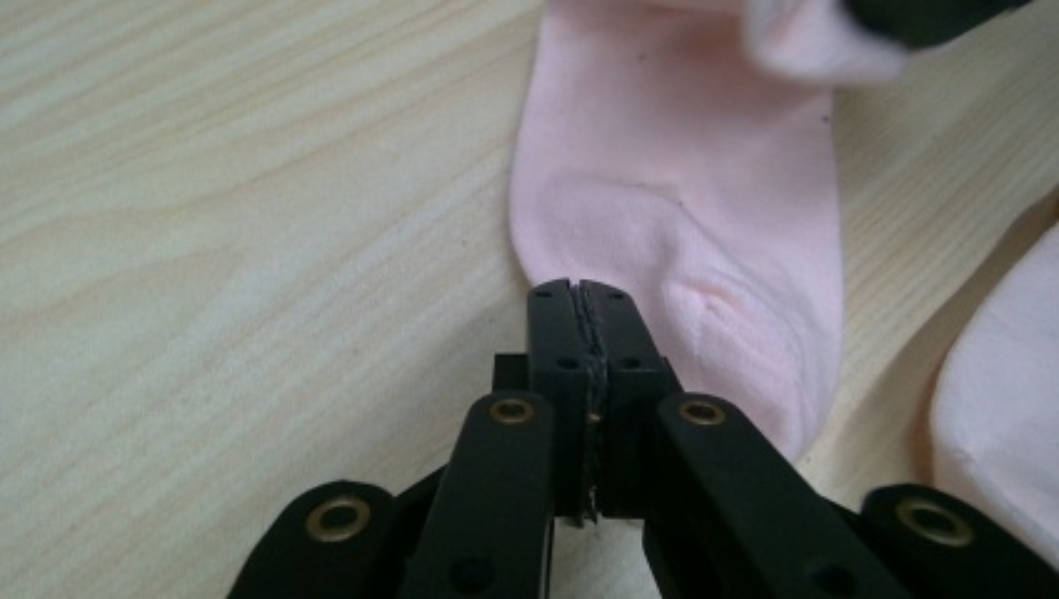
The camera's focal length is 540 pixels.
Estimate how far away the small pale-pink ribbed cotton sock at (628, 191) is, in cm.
13.1
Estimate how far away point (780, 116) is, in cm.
14.0
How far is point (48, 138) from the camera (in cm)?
11.6
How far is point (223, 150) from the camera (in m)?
0.12
